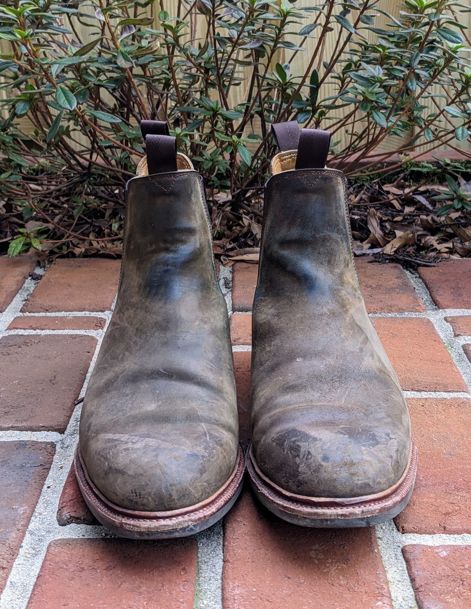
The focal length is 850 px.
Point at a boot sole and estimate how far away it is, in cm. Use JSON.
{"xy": [333, 505], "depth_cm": 53.2}
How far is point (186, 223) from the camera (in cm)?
65.9
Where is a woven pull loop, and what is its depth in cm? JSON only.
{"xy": [161, 153], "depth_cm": 63.7}
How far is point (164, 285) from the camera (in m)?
0.66
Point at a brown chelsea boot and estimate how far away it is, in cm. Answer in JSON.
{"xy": [163, 368], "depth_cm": 62.2}
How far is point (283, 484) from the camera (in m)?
0.55
